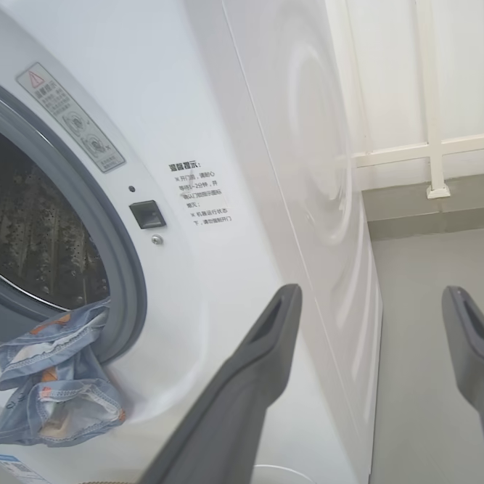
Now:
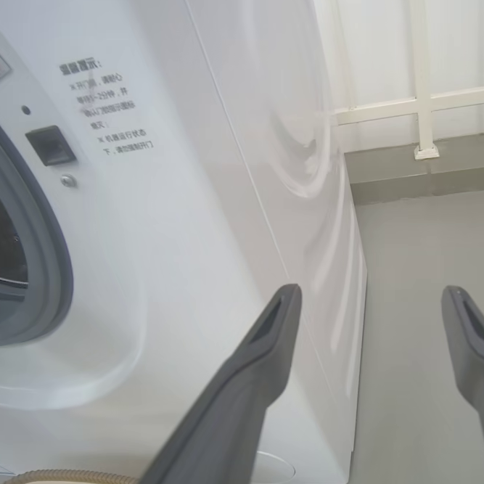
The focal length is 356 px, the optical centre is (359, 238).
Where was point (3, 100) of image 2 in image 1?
[115, 181]
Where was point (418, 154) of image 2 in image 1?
[430, 193]
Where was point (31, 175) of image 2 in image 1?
[127, 234]
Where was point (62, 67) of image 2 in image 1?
[171, 165]
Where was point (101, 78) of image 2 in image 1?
[199, 174]
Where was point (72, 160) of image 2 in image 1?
[163, 224]
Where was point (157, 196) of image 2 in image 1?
[229, 254]
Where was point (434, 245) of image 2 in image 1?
[446, 280]
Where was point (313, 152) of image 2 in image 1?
[339, 202]
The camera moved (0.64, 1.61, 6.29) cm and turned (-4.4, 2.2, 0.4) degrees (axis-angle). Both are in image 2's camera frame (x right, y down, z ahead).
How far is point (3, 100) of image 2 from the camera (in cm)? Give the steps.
Same point in image 1: (115, 181)
Lens distortion: too large to triangulate
Estimated depth ≈ 19.1 cm
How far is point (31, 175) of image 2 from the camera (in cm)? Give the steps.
Same point in image 1: (127, 234)
Lens distortion: too large to triangulate
Estimated depth ≈ 21.9 cm
